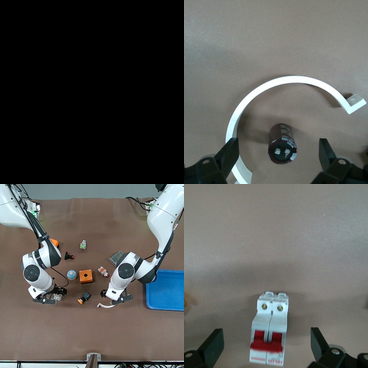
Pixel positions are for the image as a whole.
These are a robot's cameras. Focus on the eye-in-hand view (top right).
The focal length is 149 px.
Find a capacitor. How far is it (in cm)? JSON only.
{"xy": [282, 143], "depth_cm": 14.9}
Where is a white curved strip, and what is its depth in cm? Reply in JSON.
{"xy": [278, 81], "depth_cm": 16.1}
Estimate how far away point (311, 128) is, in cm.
19.7
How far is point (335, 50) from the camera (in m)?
0.186
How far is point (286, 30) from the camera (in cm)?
17.9
